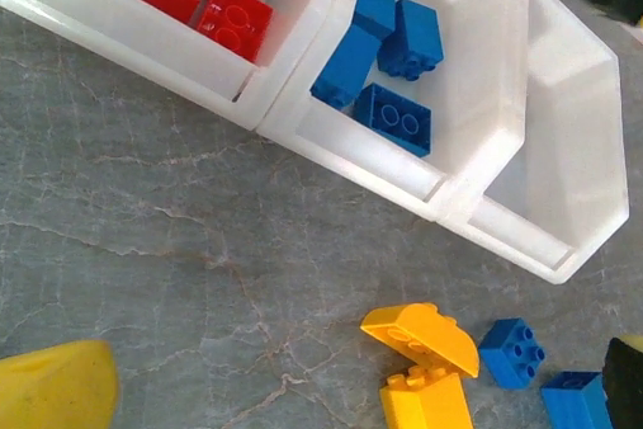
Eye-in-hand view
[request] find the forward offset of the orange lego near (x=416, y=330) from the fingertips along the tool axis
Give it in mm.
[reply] roughly 129 mm
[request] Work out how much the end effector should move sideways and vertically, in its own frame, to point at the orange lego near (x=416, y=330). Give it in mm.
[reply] right: 31 mm, then down: 111 mm
